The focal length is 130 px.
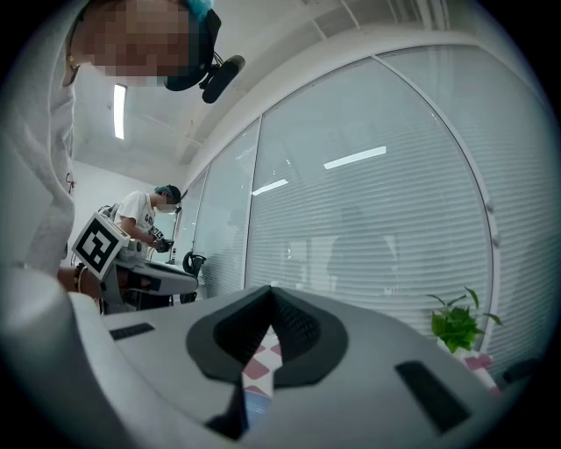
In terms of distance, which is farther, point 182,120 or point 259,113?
point 182,120

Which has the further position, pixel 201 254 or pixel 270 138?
pixel 201 254

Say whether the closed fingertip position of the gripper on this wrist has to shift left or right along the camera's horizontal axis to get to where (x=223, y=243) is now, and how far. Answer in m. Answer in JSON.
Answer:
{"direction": "left", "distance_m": 0.398}

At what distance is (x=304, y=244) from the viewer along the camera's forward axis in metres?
0.567

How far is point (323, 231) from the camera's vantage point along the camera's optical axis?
52.3 centimetres

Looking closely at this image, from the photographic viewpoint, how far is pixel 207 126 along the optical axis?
7.008 ft

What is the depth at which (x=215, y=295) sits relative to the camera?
95.1cm

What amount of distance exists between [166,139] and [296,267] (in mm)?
3653

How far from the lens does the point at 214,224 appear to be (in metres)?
1.171

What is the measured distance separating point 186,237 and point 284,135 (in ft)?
6.232

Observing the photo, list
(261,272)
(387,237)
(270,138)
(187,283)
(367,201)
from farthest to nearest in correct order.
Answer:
(270,138)
(261,272)
(367,201)
(387,237)
(187,283)

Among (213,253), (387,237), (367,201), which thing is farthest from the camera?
(213,253)

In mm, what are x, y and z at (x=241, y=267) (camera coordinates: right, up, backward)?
(-216, -280, -790)

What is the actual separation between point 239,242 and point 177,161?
3.596 meters

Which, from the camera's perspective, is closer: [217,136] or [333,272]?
[333,272]

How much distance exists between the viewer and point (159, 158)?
249.9 centimetres

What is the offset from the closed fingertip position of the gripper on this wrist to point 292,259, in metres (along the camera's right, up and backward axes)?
(0.082, -0.112, -0.484)

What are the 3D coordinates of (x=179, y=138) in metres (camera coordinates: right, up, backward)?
(-2.127, 1.875, -2.224)

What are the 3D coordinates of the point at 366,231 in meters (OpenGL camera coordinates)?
(0.323, -0.028, -0.416)

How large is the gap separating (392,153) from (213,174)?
5.587ft

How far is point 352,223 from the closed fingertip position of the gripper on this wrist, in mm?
457

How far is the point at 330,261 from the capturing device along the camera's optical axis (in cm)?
48.0

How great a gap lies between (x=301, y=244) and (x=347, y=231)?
202 millimetres

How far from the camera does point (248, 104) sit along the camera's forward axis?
1398mm

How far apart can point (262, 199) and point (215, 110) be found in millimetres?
2403

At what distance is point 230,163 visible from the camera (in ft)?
4.034

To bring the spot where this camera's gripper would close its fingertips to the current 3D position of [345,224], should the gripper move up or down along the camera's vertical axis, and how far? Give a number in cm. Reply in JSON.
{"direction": "up", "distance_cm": 5.0}
